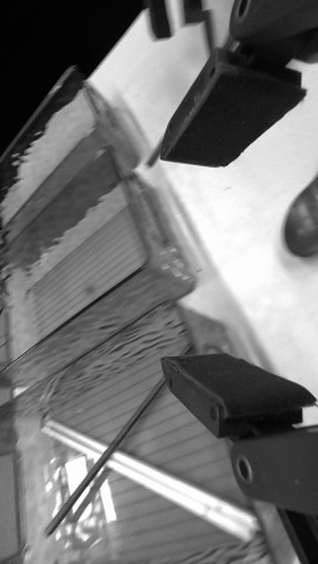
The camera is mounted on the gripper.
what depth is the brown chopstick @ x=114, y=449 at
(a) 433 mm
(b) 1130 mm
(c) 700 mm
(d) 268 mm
(d) 268 mm

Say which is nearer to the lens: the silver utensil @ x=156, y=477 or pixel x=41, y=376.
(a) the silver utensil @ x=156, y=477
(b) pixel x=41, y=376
(a) the silver utensil @ x=156, y=477

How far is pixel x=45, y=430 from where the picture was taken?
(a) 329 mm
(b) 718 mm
(a) 329 mm

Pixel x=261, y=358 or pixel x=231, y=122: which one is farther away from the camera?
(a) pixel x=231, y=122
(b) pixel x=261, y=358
(b) pixel x=261, y=358

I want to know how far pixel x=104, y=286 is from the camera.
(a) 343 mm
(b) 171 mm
(a) 343 mm

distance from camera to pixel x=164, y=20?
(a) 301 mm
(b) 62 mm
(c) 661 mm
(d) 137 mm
(a) 301 mm

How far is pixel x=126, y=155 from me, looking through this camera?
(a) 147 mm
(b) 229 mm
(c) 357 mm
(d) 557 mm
(c) 357 mm

